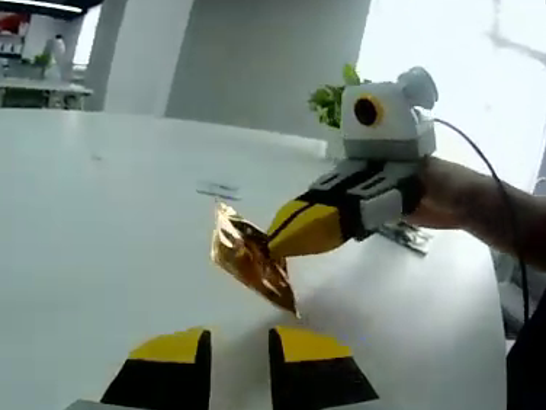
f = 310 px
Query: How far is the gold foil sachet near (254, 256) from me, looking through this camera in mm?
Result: Around 172 millimeters.
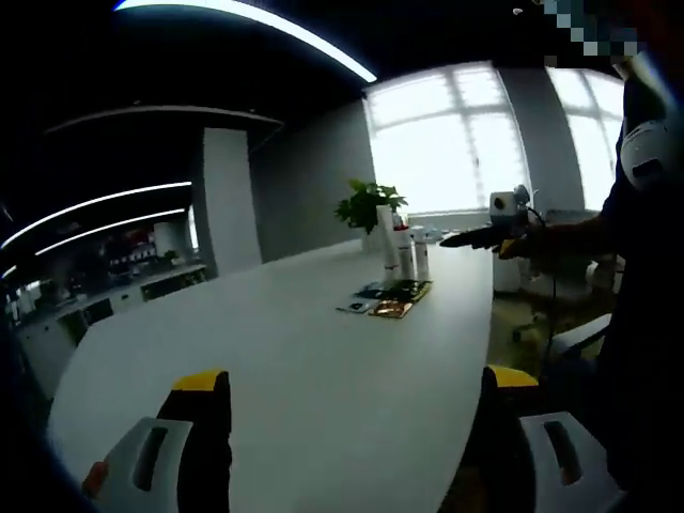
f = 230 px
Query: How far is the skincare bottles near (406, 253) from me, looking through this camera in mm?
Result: Around 529 millimeters.
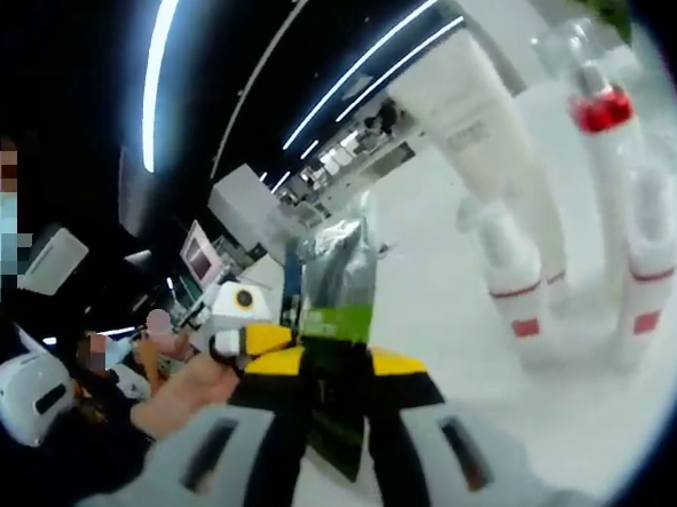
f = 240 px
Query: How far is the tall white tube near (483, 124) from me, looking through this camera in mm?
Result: Around 88 millimeters.
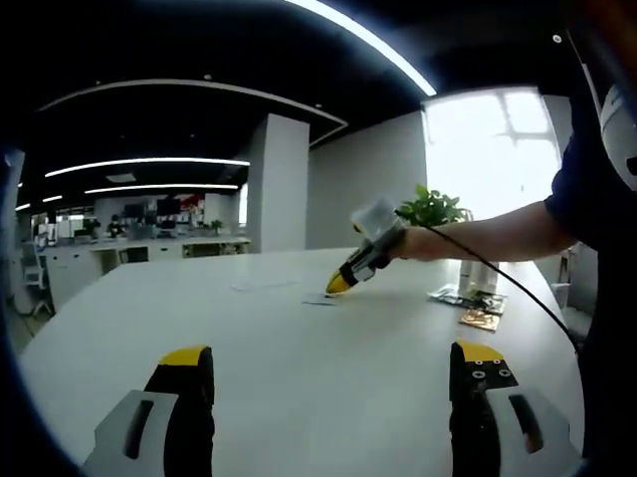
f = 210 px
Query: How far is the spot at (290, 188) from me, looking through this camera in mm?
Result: Around 2912 millimeters.
